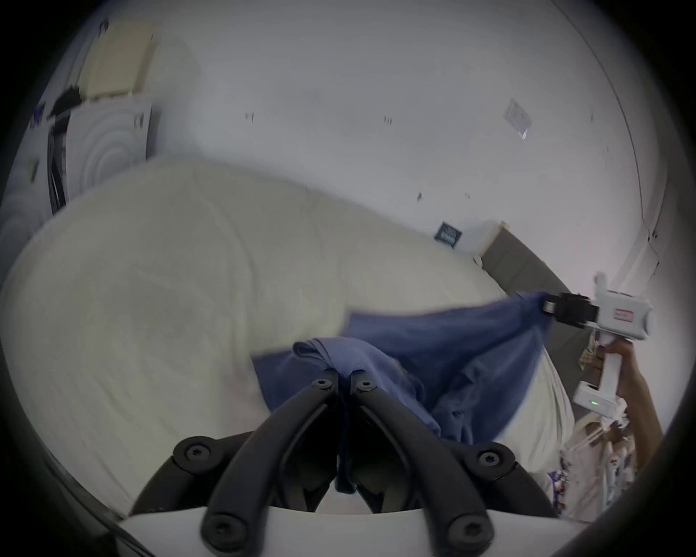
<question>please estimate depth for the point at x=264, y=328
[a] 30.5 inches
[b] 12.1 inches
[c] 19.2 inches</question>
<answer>b</answer>
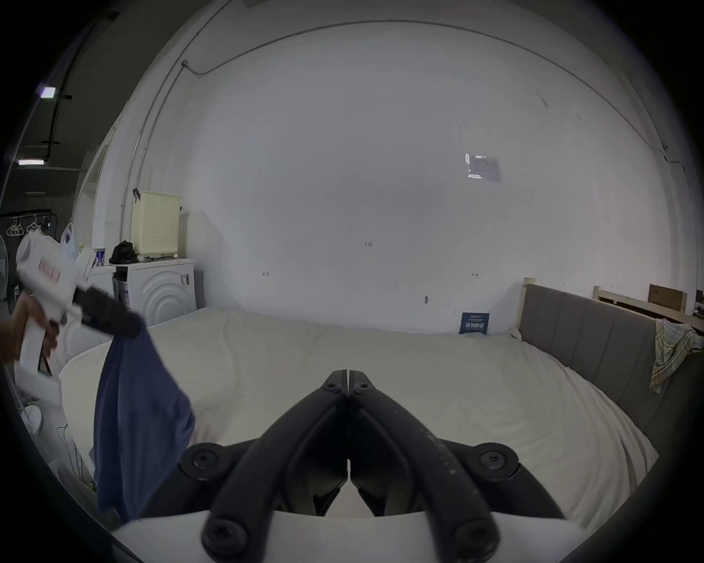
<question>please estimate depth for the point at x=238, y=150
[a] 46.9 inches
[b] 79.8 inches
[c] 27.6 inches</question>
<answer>a</answer>
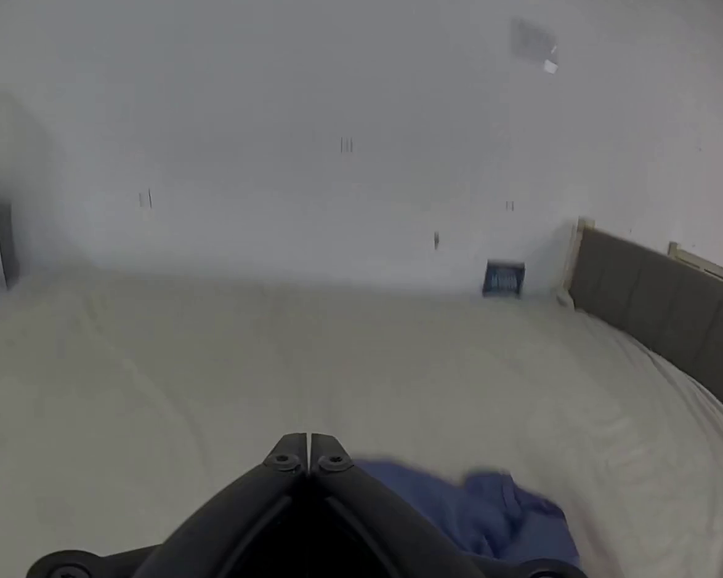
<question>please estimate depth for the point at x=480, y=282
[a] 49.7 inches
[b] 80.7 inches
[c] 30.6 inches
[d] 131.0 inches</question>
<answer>a</answer>
